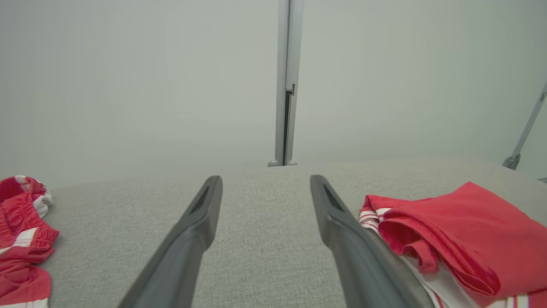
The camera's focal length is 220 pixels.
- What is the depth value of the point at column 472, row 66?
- The point at column 472, row 66 lies at roughly 79.9cm from the camera.
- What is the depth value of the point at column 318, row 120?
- The point at column 318, row 120 lies at roughly 79.6cm from the camera.
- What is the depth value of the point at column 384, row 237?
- The point at column 384, row 237 lies at roughly 25.9cm from the camera.
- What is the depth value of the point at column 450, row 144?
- The point at column 450, row 144 lies at roughly 92.1cm from the camera.
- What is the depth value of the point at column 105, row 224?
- The point at column 105, row 224 lies at roughly 29.8cm from the camera.
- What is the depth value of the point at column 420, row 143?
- The point at column 420, row 143 lies at roughly 89.7cm from the camera.
